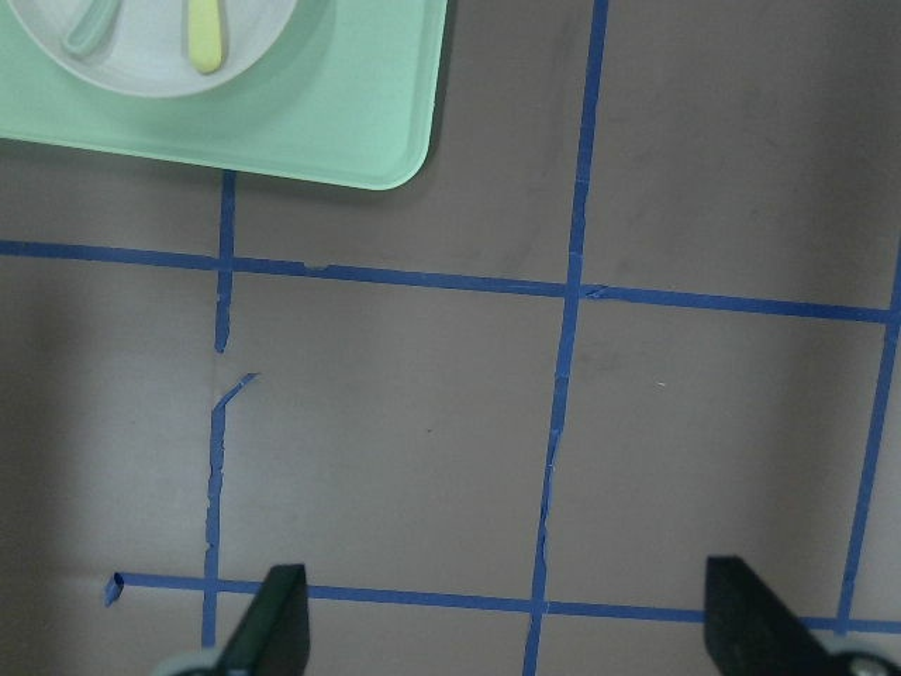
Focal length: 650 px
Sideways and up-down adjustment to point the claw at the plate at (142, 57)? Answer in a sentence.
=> Slide 22.4 centimeters to the left and 21.9 centimeters up.
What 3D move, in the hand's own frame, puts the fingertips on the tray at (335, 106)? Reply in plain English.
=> Estimate: 9.5 centimeters to the left, 18.7 centimeters up and 30.6 centimeters forward.
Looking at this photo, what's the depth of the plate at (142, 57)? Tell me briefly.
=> About 44.0 centimeters from the camera.
